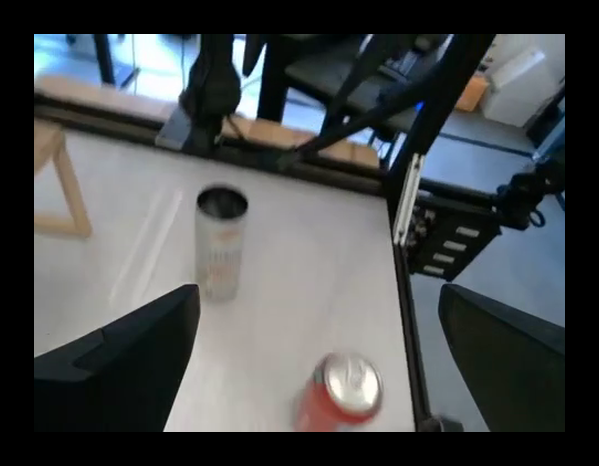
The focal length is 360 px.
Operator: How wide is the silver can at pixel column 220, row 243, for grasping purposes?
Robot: 0.052 m
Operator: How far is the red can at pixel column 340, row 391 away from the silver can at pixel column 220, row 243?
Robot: 0.189 m
